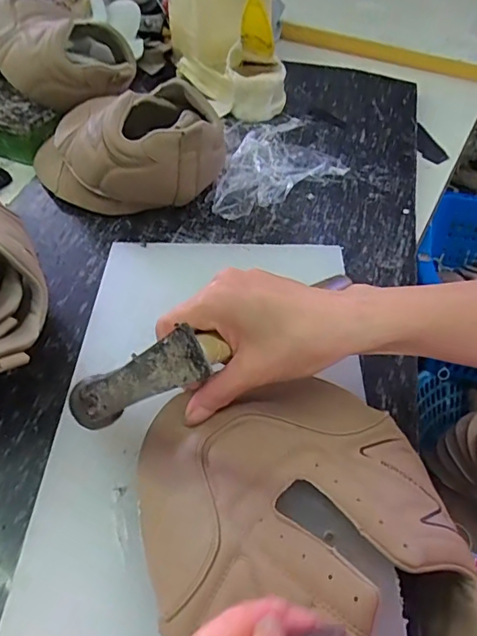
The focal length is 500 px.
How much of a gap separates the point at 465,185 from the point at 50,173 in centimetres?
161.6

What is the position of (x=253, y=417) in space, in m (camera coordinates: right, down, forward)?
(0.009, 0.061, 0.305)

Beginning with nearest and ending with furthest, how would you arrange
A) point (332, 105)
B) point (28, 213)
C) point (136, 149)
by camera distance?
point (136, 149), point (28, 213), point (332, 105)

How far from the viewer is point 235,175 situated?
1.703 ft

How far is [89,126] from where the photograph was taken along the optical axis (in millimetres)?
457

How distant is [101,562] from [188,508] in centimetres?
5.1

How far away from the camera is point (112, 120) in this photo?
41.9 cm

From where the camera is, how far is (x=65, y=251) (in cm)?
44.6

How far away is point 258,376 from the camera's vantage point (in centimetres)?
27.6

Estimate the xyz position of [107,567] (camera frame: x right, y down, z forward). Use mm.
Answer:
(-68, 130, 263)

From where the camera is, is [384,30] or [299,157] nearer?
[299,157]

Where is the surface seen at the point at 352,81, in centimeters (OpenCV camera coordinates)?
(15.5, -32.3, 66.5)

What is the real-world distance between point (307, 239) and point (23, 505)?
309 mm

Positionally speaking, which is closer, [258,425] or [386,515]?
[386,515]

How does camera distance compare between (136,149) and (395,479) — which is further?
(136,149)

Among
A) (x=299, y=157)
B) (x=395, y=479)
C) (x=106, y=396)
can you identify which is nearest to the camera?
(x=106, y=396)

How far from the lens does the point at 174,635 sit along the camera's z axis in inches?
9.25

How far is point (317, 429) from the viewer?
294 millimetres

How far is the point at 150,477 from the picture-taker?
28.9 cm

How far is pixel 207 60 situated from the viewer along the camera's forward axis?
0.598 meters

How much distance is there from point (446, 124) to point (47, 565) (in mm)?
706

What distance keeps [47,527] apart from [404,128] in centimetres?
54.3

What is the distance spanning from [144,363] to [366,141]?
444 millimetres
